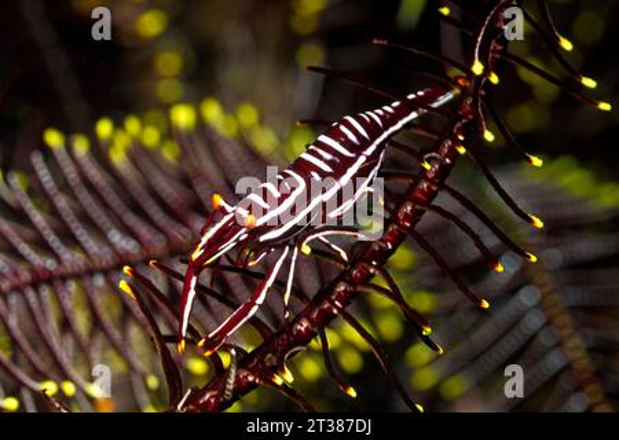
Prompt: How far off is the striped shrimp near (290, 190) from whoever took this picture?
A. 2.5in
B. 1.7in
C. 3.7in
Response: A

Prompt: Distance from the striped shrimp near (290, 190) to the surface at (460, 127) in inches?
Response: 0.4in

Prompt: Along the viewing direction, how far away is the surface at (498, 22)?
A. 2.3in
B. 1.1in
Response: A

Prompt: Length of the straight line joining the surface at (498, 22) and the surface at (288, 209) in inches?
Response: 0.7in

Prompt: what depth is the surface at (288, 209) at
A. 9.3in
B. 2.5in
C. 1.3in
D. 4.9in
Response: B

